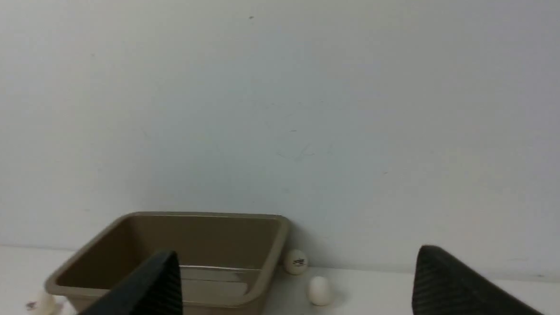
depth reading for the surface at column 53, row 110 (mm):
747
dist the surface at column 203, row 248 to the surface at column 265, row 27 (mm):
381
Distance (the surface at column 444, row 12, the surface at column 282, row 304) (mm):
458
depth of the surface at column 446, row 103 (mm):
591
the surface at column 265, row 27 range from camera (mm):
608
est. distance the surface at column 398, row 61 to the surface at column 53, row 110 (mm):
572
